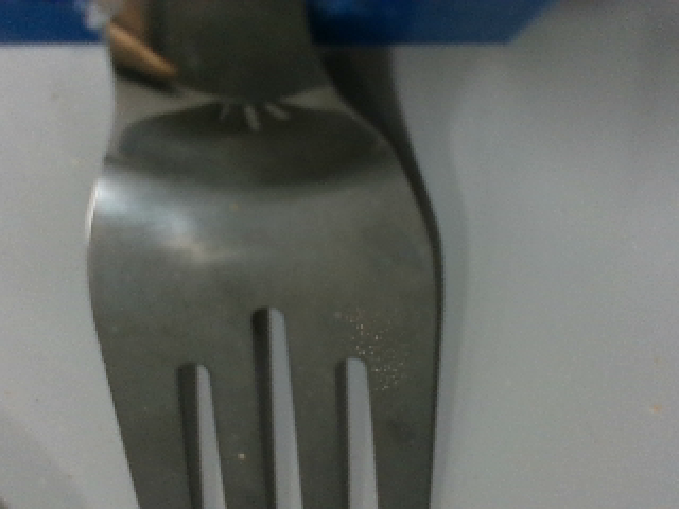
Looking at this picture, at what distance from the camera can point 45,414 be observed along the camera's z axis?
0.092 meters

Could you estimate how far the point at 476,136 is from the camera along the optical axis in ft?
0.247

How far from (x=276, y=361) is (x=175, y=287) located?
0.70 inches

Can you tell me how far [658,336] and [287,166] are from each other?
0.180ft

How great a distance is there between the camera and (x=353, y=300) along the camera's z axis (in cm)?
7.9

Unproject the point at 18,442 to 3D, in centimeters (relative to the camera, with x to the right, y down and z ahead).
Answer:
(-4.8, 2.7, 9.4)

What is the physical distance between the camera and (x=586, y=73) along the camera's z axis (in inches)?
2.86

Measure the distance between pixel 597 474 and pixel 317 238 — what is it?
2.29 inches

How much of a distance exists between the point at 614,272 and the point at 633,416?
0.94 inches

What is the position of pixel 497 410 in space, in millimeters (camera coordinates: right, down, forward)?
(21, 23, 93)

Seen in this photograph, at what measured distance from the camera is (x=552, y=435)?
3.72 inches

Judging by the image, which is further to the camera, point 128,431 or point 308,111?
point 128,431

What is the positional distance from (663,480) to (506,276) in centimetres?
4.4

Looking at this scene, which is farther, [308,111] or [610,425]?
[610,425]

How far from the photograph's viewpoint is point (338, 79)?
0.072 m

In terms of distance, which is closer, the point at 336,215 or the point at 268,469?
the point at 336,215

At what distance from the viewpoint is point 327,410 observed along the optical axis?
0.287 ft

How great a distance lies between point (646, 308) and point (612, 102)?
28mm

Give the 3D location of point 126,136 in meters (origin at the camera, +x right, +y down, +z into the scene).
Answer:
(-0.024, -0.012, 0.069)

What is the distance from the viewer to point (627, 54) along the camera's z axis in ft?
0.236

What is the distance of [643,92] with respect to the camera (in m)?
0.074
